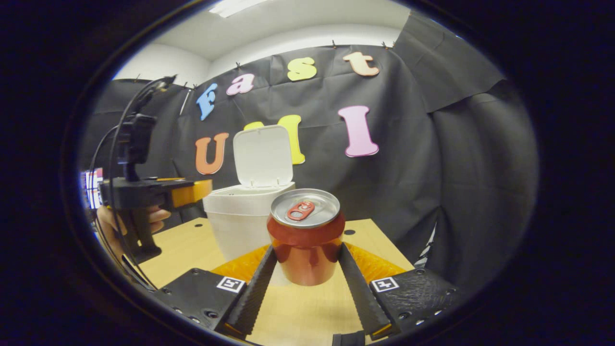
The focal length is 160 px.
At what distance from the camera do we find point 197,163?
2.890ft

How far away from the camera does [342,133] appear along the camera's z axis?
713mm

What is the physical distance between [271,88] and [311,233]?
3.354 feet

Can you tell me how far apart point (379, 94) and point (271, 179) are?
2.405ft

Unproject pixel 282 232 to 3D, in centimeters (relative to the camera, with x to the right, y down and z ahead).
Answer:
(-2.0, 4.6, 10.7)

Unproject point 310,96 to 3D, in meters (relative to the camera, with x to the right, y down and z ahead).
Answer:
(0.004, -0.533, 0.762)

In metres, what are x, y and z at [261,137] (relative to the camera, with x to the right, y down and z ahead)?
(-0.147, -0.144, 0.441)

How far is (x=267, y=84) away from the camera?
0.81 m

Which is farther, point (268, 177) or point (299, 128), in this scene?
point (299, 128)

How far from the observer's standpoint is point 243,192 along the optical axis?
0.44m

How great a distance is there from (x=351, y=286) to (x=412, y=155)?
772mm

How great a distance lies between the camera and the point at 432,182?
0.61 metres

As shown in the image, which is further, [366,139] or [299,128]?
[299,128]

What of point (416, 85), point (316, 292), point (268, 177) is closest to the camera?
point (316, 292)

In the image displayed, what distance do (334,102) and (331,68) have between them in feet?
1.03

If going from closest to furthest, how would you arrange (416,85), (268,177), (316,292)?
(316,292)
(268,177)
(416,85)

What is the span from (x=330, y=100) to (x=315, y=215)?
0.81 meters

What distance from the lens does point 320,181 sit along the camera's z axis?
76.1cm

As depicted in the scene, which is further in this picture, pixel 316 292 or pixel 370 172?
pixel 370 172

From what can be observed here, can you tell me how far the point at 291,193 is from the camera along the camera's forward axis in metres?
0.13

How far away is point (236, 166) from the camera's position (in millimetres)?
461

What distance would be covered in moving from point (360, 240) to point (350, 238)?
0.161ft

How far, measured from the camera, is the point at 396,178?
0.68m
